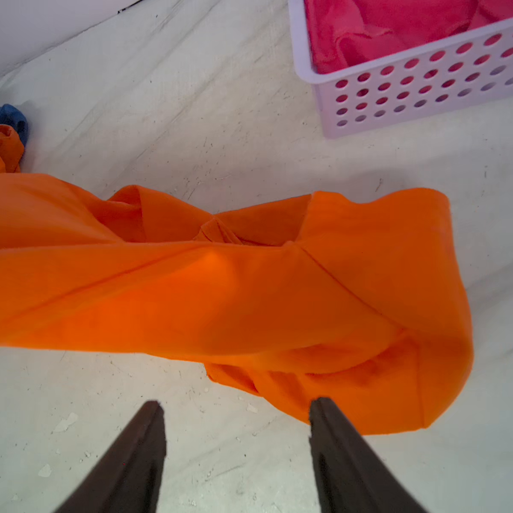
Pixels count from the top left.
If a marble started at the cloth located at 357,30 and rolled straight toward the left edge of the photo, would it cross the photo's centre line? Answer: yes
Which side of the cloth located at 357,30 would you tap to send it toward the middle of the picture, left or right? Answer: right
